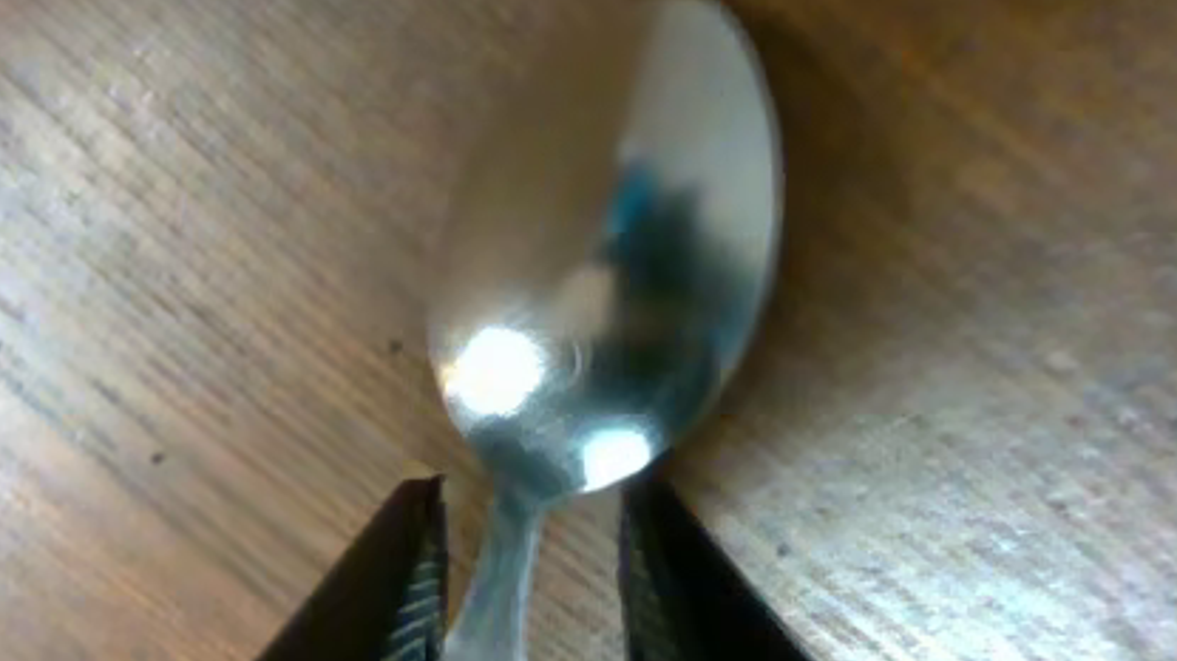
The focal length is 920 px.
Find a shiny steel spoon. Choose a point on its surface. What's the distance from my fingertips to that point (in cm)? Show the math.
Where the fingertips would meet: pixel (532, 527), depth ≈ 9.5 cm
Shiny steel spoon: pixel (611, 239), depth ≈ 7.8 cm
Forward = object depth − fingertip depth = 7.8 − 9.5 = -1.7 cm
Right of the fingertips ≈ 0.7 cm
Down from the fingertips ≈ -3.0 cm
Straight-line distance = √(forward² + right² + down²) = √((-1.7)² + 0.7² + (-3.0)²) = 3.5 cm
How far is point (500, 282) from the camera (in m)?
0.083
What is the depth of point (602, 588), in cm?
10.2
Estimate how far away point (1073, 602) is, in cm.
8.5
